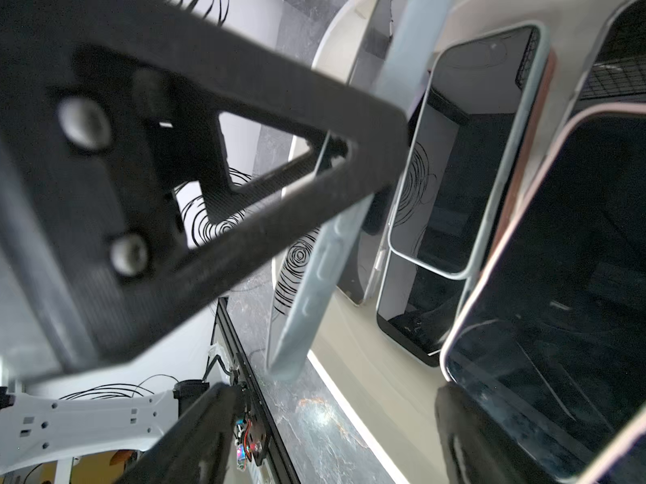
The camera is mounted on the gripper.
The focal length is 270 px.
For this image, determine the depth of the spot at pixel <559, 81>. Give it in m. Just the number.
0.16

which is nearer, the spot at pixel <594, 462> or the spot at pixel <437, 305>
spot at pixel <594, 462>

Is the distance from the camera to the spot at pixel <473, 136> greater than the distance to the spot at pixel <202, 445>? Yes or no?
Yes.

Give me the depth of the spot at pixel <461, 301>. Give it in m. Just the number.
0.18

